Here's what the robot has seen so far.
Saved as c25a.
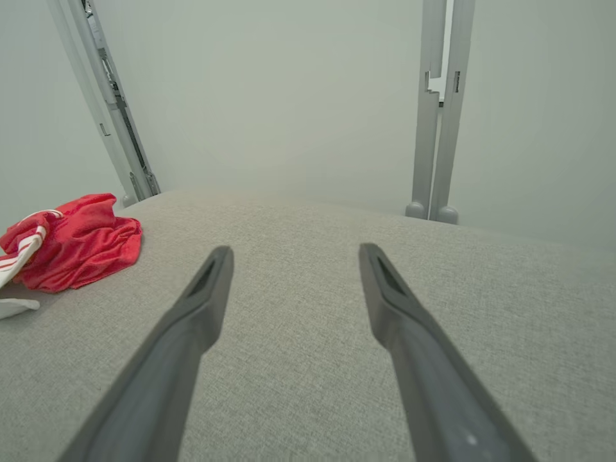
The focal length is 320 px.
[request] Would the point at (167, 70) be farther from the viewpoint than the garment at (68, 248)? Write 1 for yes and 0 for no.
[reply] 1
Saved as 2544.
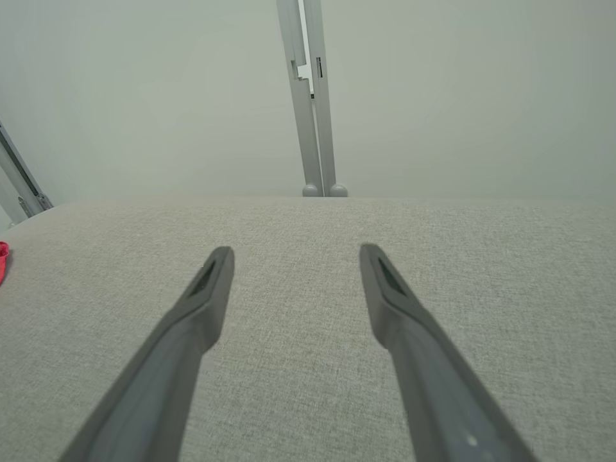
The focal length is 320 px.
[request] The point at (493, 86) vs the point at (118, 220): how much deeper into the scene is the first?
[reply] The point at (493, 86) is 0.120 m farther back.
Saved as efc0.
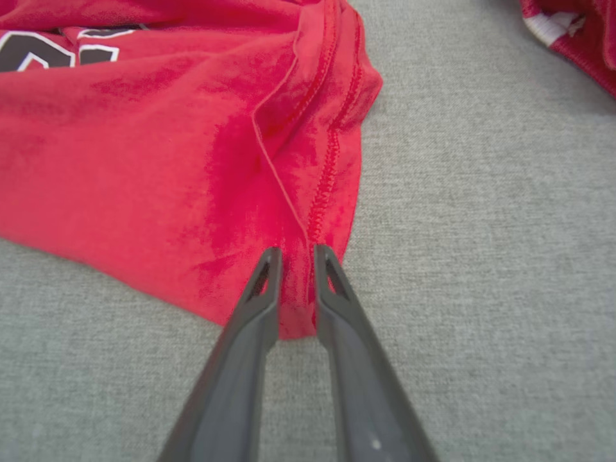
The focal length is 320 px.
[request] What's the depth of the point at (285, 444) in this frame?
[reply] The point at (285, 444) sits about 0.096 m away.
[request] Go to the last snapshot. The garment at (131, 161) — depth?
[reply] Around 0.123 m.
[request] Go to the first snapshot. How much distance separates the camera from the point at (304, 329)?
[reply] About 0.258 m from the camera.
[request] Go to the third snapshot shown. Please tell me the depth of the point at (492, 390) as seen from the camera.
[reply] It's roughly 0.100 m from the lens.
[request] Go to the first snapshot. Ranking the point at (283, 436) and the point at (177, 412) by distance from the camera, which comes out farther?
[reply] The point at (283, 436) lies farther out.
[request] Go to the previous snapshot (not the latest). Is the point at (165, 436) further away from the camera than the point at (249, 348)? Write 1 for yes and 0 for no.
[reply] 0
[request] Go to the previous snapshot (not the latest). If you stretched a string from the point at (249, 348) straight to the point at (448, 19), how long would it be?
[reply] ~0.578 m
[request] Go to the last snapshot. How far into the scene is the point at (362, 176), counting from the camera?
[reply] About 0.132 m from the camera.
